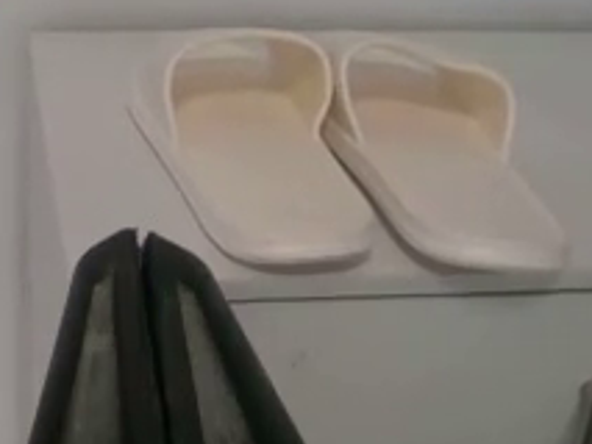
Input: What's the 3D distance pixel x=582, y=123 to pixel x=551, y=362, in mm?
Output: about 140 mm
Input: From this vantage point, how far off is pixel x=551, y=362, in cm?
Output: about 36.1 cm
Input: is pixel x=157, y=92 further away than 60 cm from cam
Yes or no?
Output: no
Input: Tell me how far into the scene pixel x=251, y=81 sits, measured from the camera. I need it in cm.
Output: about 38.3 cm
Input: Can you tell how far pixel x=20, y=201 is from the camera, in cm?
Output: about 50.8 cm
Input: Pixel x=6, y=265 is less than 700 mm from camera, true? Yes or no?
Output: yes
